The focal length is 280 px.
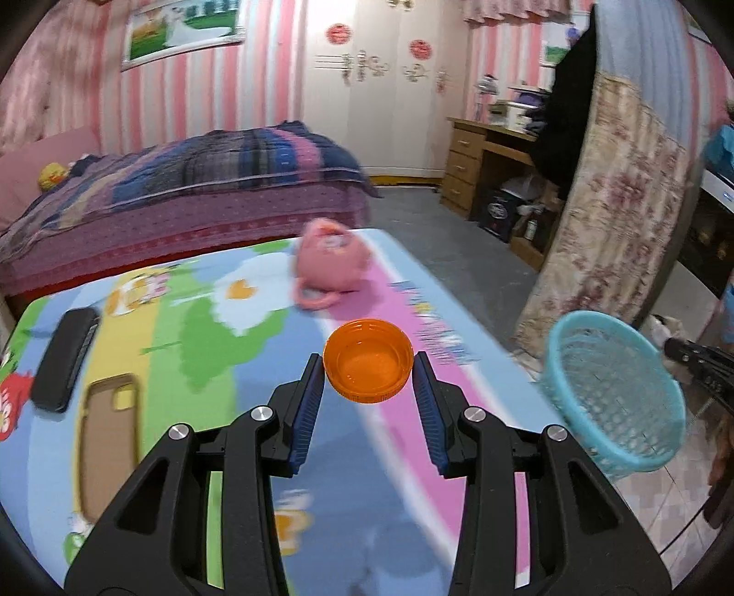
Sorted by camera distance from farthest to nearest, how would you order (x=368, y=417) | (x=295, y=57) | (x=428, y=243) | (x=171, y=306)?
(x=295, y=57) > (x=428, y=243) > (x=171, y=306) > (x=368, y=417)

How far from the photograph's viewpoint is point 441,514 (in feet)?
0.47

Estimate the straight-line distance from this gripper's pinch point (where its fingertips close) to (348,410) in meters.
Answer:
0.10

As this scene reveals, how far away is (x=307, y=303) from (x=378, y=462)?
0.585 feet

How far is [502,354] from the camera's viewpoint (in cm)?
27.0

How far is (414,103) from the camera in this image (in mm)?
2122

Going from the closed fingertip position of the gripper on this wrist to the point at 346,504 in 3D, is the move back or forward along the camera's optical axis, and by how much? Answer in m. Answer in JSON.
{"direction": "forward", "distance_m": 0.019}

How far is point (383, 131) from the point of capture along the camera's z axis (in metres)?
2.20

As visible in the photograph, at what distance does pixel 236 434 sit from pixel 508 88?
2491mm

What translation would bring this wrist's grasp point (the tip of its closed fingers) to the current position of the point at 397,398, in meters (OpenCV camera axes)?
(0.026, 0.053, 0.091)

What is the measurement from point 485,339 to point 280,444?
0.872 ft

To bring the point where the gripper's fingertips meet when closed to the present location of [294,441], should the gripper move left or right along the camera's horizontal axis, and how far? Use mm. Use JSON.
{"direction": "left", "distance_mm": 20}

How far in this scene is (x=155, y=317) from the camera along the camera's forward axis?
10.35 inches

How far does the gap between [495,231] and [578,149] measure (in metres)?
0.91

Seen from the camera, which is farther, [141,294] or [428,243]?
[428,243]

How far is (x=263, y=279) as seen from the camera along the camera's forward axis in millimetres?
335

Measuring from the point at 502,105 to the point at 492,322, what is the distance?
1.78 meters

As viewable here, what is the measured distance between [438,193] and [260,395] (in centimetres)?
257.4

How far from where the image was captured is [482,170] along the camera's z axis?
5.672 ft

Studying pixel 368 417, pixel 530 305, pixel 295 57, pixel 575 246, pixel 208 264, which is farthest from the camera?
pixel 295 57

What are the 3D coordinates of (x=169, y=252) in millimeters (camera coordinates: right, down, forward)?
(-746, -149, 878)

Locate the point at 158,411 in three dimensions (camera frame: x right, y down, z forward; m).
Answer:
(-0.180, 0.103, 0.179)

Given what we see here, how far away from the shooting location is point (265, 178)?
88.5 cm

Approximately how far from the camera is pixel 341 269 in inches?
11.68

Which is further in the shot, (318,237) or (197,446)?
(318,237)

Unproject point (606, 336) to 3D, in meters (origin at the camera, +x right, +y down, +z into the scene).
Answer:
(0.357, 0.066, 0.307)
